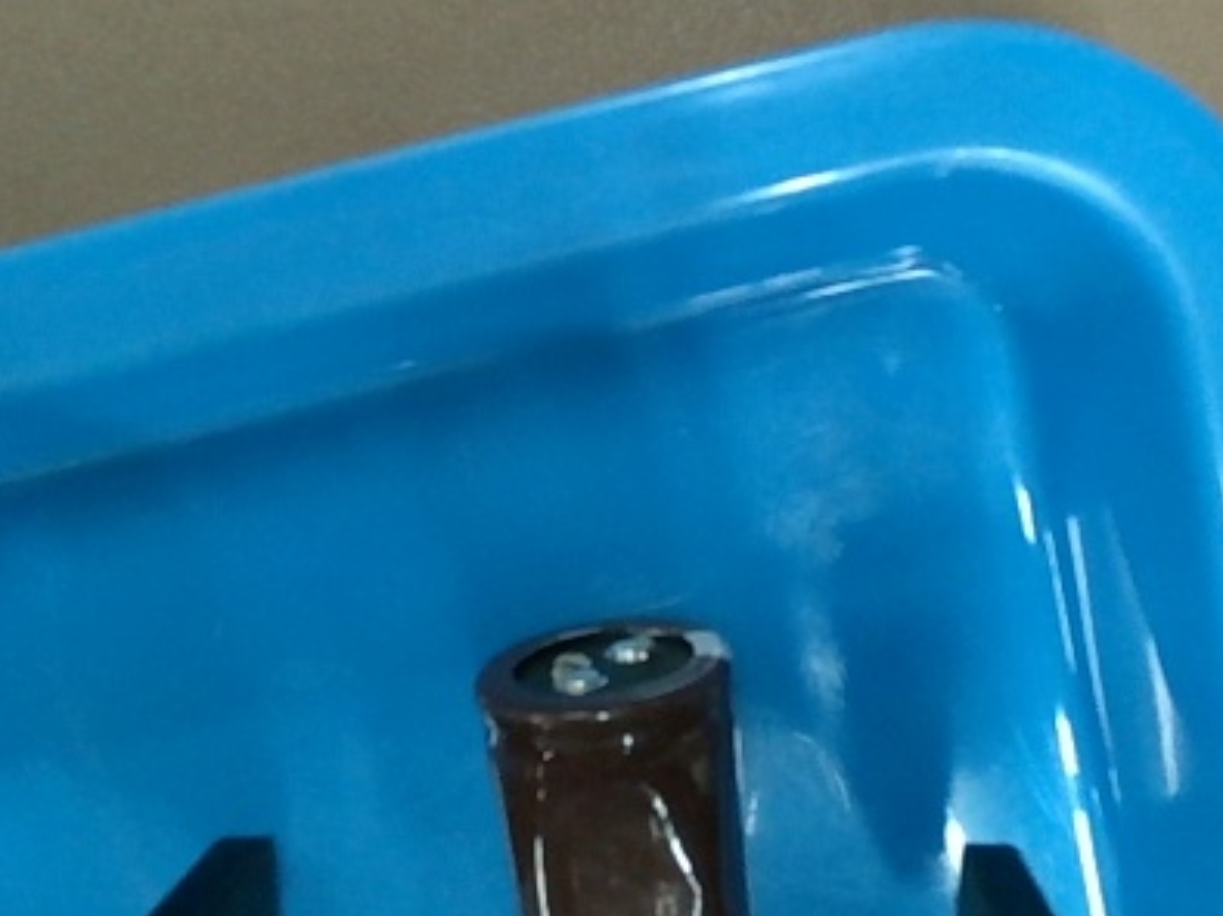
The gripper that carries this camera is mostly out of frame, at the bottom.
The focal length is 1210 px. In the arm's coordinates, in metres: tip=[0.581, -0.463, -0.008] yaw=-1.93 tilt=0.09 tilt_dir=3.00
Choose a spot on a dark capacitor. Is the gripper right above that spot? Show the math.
Dark capacitor: at (625, 902)
Where the gripper would land: (617, 912)
Offset right in the picture: about 0.002 m
Offset up in the picture: about 0.019 m
Picture right, in the arm's axes = (cos(yaw), sin(yaw)) = (cos(-1.93), sin(-1.93)) = (-0.352, -0.936)
Picture up, in the arm's axes = (-sin(yaw), cos(yaw)) = (0.936, -0.352)
Move = offset right * picture right + offset up * picture up = 0.002 * (-0.352, -0.936) + 0.019 * (0.936, -0.352) = (0.017, -0.009) m
Goal = tip + move = (0.581, -0.463) + (0.017, -0.009) = (0.598, -0.472) m
Length of the move = sqrt(0.017^2 + (-0.009)^2) = 0.019 m
Lined up (within 0.02 m)? 0.019 < 0.02, so yes
